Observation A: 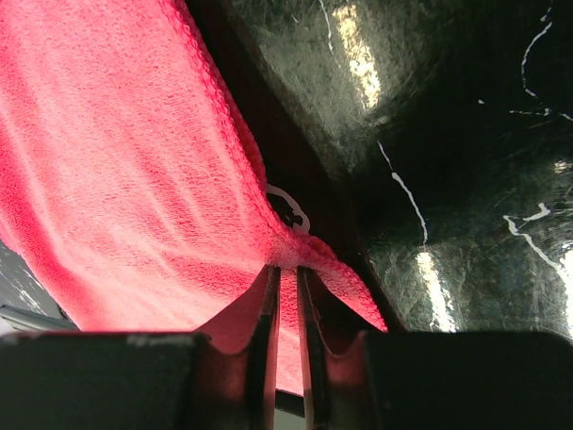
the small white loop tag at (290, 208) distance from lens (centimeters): 13.6
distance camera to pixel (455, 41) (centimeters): 8.0
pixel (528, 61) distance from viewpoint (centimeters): 7.5
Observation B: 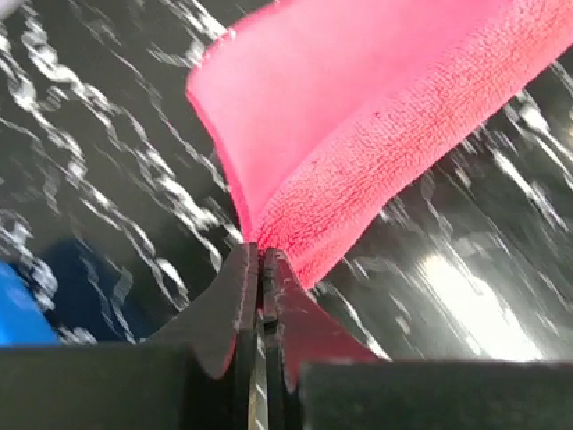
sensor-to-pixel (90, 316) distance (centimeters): 50.0
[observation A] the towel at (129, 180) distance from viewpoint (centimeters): 16.1
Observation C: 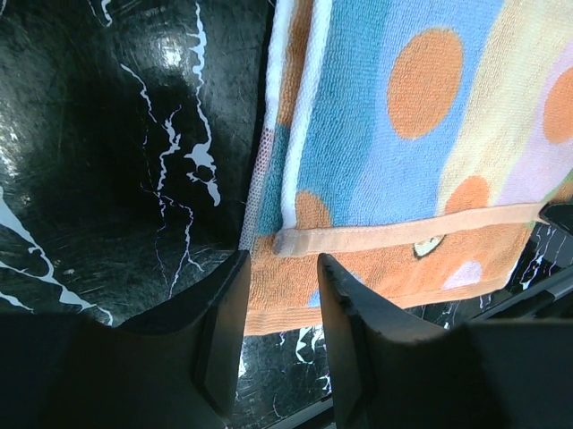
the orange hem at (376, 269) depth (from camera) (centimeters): 20.0
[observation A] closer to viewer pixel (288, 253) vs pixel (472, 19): pixel (472, 19)
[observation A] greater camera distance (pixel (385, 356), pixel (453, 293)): pixel (453, 293)
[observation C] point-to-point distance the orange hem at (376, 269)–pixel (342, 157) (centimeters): 7.8
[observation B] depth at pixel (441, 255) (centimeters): 46.7
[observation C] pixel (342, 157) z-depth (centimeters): 15.2
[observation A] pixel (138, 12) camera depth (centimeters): 11.0
